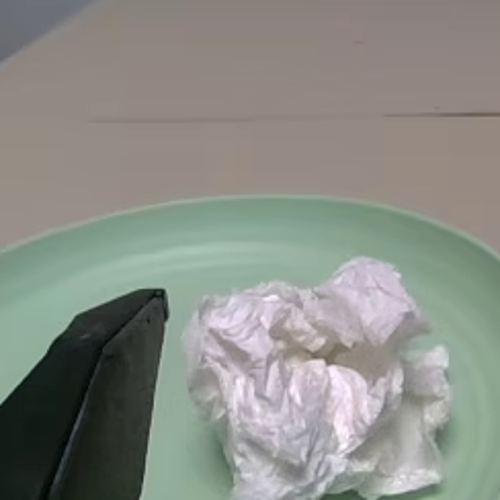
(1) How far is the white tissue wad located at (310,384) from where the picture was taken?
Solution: Approximately 16.0cm
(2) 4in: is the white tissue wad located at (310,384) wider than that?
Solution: No
